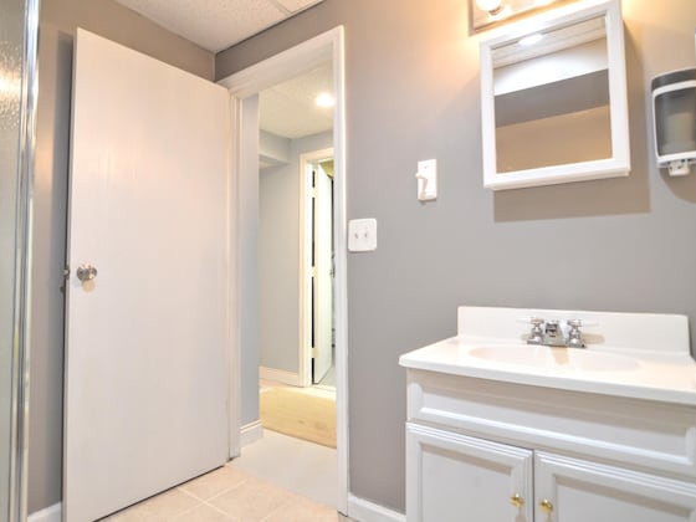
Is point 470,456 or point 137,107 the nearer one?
point 470,456

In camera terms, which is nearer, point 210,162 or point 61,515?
point 61,515

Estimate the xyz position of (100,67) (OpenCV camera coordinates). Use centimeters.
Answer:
(-102, -79, 155)

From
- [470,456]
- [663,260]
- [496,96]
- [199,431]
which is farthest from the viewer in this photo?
[199,431]

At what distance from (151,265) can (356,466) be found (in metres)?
1.22

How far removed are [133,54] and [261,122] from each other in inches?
60.0

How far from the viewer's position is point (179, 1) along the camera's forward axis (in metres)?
1.68

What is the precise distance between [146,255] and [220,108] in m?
0.87

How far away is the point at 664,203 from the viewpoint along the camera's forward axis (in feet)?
3.48

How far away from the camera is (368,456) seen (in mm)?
1525

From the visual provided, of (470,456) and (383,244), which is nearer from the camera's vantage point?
(470,456)

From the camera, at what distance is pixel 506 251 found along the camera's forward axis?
128cm

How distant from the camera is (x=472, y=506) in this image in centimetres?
89

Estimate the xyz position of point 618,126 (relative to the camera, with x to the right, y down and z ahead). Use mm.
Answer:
(734, -367, 1074)

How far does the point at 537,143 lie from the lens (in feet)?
4.00

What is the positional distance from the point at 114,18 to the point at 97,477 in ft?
6.40

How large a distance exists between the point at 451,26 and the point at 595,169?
721 millimetres

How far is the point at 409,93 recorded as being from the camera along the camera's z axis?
147 centimetres

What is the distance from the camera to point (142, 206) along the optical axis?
1665 mm

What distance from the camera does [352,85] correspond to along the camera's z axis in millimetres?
1614

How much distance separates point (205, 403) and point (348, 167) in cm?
133

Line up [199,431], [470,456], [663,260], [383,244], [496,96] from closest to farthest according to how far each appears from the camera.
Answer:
[470,456] → [663,260] → [496,96] → [383,244] → [199,431]

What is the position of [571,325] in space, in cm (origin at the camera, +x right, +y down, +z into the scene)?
(64, 18, 113)
